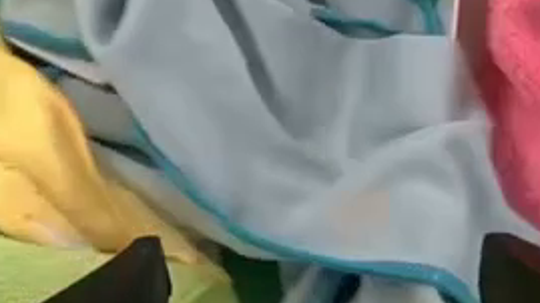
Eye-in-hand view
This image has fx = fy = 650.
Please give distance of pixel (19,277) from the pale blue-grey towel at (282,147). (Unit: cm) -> 11.7
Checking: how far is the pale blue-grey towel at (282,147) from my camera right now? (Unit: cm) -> 27.4
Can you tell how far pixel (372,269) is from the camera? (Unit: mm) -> 213
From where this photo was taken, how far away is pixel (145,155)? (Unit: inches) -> 10.8
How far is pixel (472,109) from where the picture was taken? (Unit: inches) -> 9.9
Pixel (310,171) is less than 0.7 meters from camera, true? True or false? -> true
